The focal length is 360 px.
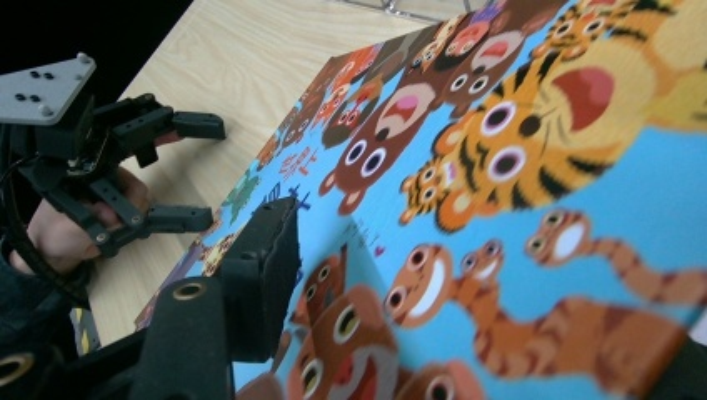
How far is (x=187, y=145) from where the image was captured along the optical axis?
1.160ft

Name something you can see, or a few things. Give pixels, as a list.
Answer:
- tilted cover [501,207]

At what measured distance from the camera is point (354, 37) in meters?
0.289

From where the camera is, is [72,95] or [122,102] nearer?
[72,95]

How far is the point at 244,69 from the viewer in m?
0.354

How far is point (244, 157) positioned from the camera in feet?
0.992

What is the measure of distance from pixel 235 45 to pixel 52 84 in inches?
7.52

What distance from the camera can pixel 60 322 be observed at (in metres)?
0.370

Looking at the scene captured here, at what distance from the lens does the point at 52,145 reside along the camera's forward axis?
9.04 inches

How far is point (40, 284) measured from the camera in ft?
1.055

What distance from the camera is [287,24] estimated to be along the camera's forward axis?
34.5 centimetres

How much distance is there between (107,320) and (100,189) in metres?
0.133

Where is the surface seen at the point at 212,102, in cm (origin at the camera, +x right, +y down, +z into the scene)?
(-14.0, -9.7, 36.0)

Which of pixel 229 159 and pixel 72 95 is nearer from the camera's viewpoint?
pixel 72 95

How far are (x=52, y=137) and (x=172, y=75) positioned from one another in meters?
0.232

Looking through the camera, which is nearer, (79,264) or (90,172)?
(90,172)

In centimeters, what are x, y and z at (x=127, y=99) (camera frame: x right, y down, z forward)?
(-18.7, -8.3, 29.8)

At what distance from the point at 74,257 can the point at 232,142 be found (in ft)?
0.561
